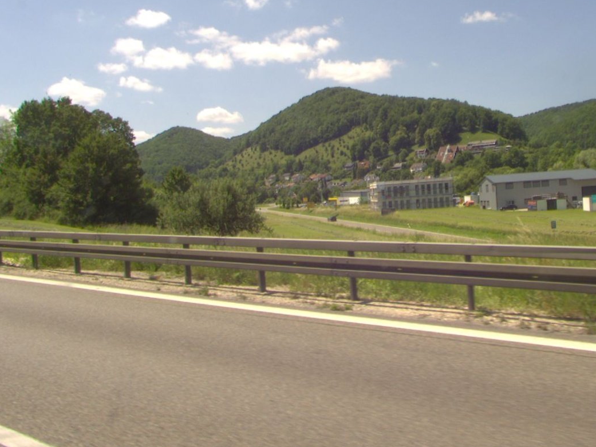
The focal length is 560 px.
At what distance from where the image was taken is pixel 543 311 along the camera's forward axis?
790 centimetres

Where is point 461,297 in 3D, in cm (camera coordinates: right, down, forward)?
(268, 116, 904)

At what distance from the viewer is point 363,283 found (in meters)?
10.1

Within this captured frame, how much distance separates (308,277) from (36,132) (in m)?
75.1

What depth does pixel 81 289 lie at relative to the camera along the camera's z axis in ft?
36.6

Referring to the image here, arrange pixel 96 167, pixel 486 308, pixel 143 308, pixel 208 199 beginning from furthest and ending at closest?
pixel 96 167
pixel 208 199
pixel 143 308
pixel 486 308

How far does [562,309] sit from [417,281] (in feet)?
6.67

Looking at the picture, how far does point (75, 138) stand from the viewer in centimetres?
7752

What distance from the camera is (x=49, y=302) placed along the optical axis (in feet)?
31.8

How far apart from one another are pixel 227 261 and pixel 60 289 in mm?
3391

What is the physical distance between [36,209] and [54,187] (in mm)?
3849

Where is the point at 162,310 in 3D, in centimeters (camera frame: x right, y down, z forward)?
(-203, 126, 882)

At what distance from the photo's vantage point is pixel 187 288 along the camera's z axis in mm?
11065

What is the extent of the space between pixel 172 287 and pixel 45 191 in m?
60.5

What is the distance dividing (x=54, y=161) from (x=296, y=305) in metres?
65.3

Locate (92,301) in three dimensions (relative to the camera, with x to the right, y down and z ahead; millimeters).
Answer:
(-3402, 1239, 9786)

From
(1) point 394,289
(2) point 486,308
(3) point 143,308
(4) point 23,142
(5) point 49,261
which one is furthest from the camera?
(4) point 23,142

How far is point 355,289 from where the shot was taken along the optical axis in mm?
9125

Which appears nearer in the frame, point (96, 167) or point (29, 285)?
point (29, 285)

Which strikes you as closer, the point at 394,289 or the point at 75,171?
the point at 394,289

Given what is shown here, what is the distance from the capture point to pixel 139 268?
14308 mm

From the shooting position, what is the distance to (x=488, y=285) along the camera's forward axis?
7.42 m
